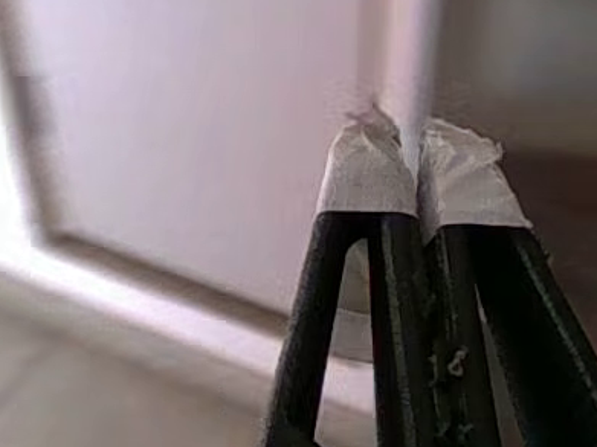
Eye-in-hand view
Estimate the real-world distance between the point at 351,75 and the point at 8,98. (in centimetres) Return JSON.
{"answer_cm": 54.3}
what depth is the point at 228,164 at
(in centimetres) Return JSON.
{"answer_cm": 129.5}
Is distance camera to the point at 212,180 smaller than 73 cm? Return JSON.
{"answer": false}
